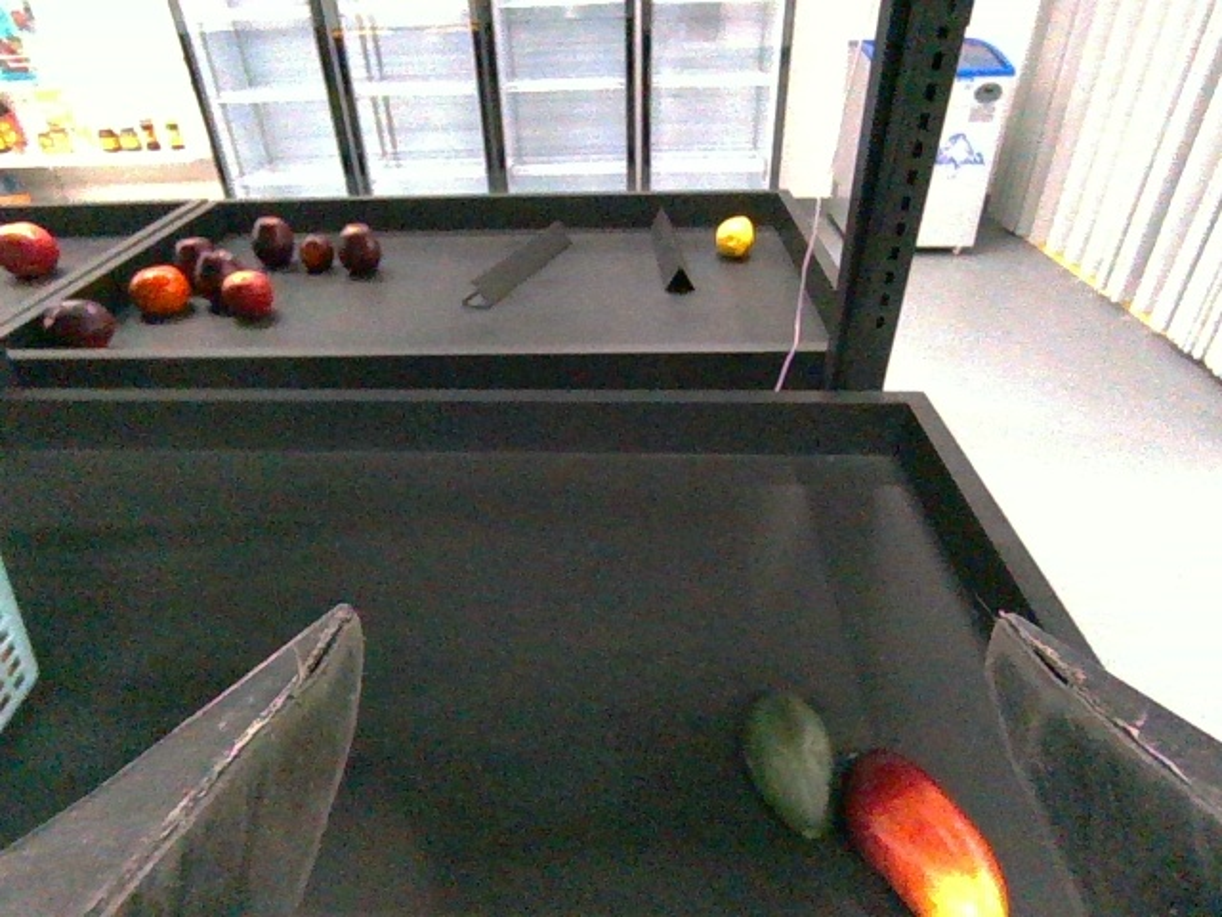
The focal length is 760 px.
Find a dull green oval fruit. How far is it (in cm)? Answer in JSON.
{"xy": [793, 759], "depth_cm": 48.1}
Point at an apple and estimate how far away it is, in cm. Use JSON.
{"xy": [921, 837], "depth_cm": 42.9}
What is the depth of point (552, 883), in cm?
46.0
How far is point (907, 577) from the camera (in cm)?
69.1
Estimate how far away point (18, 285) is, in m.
1.354
